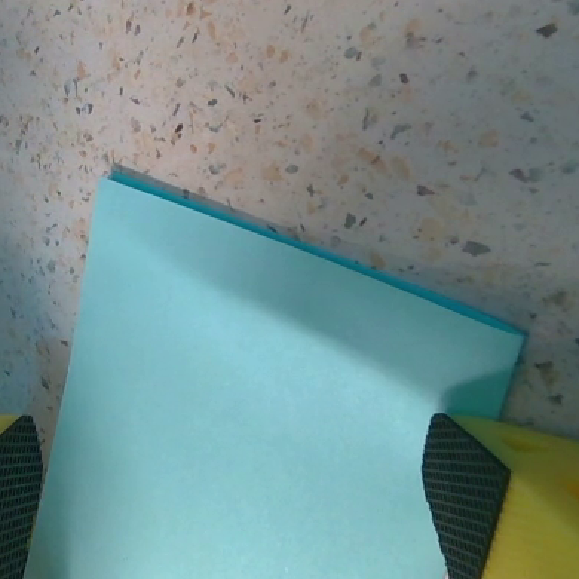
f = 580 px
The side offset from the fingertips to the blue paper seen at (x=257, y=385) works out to 5 mm right.
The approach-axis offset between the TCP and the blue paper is 23 mm.
